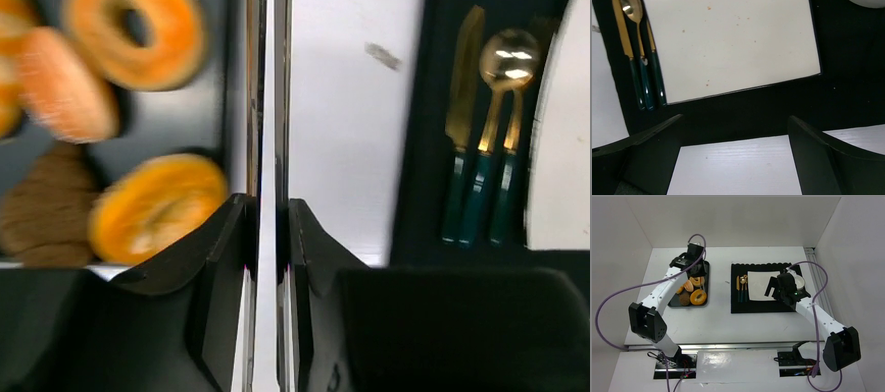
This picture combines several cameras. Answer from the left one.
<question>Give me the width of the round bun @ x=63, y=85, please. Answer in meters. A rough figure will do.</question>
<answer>0.05 meters</answer>
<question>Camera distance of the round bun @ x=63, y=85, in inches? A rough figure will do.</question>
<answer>10 inches</answer>
